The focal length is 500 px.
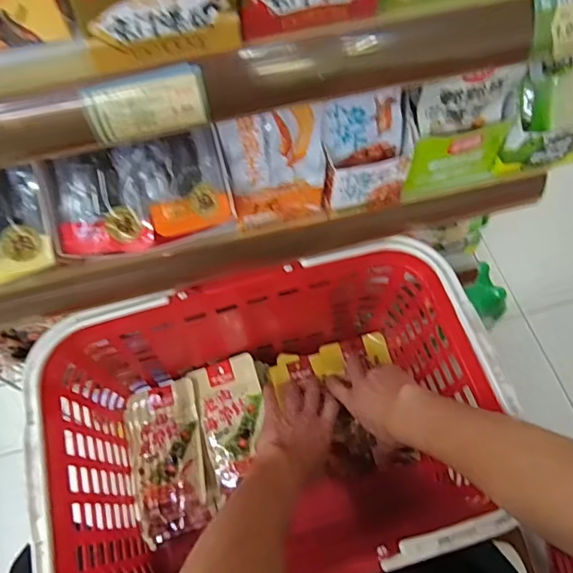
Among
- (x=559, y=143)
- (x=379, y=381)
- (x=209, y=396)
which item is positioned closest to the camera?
(x=559, y=143)

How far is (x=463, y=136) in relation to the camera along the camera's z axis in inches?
17.15

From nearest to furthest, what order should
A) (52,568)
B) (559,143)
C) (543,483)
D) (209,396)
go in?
(543,483)
(52,568)
(559,143)
(209,396)

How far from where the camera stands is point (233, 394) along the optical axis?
652mm

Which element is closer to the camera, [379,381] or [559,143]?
[559,143]

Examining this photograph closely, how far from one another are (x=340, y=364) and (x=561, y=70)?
1.408 feet

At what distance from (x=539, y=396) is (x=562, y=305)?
0.320 metres

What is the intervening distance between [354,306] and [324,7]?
0.439m

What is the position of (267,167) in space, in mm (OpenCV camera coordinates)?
(-15, -97, 406)

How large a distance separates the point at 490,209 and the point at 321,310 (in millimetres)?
244

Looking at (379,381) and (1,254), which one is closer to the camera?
(1,254)

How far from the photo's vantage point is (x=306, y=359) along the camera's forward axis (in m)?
0.703

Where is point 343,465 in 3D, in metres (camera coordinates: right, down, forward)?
(0.072, 0.227, 0.636)

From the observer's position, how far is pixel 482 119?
1.468 ft

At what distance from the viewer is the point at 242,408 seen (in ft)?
2.113

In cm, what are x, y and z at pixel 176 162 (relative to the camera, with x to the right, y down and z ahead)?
(-8.7, -9.8, 39.3)

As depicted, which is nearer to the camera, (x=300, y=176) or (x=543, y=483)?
(x=543, y=483)

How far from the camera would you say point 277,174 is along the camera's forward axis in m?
0.416

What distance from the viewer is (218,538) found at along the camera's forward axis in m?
0.349

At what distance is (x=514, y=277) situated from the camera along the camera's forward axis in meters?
1.513

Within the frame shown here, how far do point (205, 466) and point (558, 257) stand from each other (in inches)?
49.84

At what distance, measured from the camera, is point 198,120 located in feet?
0.978

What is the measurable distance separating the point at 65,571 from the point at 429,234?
47.7 centimetres
